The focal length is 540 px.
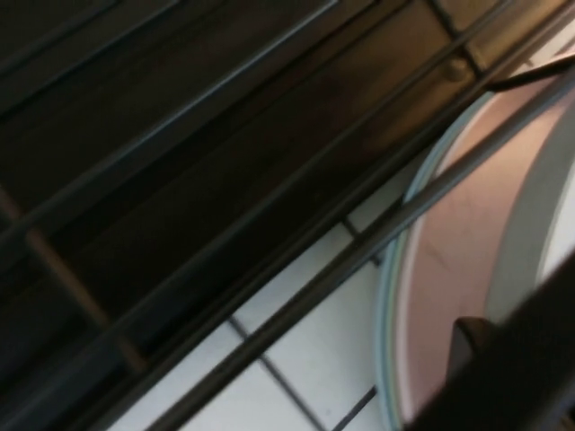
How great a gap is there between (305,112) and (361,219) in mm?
41

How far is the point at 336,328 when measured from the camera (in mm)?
176

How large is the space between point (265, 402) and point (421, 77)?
0.415 feet

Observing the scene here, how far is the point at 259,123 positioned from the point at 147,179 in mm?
40

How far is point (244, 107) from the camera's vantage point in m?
0.18

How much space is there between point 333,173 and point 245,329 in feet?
0.20

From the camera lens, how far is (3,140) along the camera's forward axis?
0.15 metres

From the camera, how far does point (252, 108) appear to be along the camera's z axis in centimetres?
17.8

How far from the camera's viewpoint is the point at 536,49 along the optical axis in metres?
0.22

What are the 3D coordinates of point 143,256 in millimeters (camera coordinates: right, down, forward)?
(-43, 10, 160)

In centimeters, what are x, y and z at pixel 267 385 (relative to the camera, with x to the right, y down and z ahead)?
(-0.7, 5.0, 16.6)

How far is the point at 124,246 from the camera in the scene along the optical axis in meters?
0.16

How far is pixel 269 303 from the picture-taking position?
17.0cm

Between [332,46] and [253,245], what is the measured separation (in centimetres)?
7.6

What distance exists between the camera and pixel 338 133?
187 millimetres

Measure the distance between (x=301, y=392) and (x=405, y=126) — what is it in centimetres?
9.9

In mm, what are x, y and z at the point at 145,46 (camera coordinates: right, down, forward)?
(-44, -54, 169)

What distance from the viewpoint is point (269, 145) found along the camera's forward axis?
178 millimetres
